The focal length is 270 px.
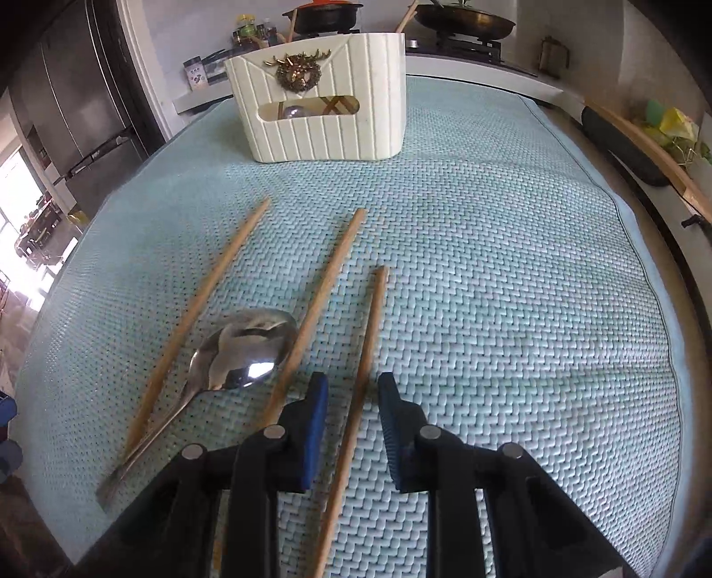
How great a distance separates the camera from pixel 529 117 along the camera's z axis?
0.32 metres

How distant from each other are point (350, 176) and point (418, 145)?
0.320ft

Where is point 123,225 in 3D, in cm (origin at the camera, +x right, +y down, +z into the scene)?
(-29.6, -10.6, 24.9)

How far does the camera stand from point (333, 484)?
4.07 inches

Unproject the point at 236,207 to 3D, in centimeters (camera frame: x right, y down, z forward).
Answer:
(-10.3, -9.0, 21.9)

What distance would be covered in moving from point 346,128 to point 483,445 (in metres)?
0.25

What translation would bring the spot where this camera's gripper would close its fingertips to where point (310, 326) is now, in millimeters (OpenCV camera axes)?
(-23, -26, 18)

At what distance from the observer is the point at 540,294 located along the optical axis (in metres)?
0.14

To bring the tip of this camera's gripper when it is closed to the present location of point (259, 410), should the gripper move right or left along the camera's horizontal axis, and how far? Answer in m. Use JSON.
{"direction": "left", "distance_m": 0.048}

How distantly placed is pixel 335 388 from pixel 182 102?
2.946 ft

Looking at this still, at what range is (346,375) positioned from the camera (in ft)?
0.43

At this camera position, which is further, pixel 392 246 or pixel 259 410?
pixel 392 246

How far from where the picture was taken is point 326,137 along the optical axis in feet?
0.71

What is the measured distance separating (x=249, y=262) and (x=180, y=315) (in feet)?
0.20

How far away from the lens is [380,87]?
167mm

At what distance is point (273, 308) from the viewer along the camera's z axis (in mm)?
157

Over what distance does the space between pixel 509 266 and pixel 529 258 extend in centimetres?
2.1

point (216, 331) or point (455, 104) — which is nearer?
point (216, 331)

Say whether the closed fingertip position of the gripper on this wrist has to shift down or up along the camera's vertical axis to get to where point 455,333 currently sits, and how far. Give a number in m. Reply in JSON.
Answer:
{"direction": "up", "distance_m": 0.023}

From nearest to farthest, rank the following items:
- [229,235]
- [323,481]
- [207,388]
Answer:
[323,481]
[207,388]
[229,235]

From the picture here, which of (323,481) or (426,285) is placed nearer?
(323,481)

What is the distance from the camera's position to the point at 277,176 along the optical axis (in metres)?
0.24

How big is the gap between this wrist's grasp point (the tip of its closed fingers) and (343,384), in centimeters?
0.5

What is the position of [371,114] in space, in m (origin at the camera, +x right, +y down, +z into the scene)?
(0.017, -0.164, 0.190)

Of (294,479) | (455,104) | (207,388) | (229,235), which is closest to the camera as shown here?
(294,479)

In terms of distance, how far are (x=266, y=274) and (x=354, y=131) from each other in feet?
0.49

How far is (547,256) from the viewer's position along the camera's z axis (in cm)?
16.1
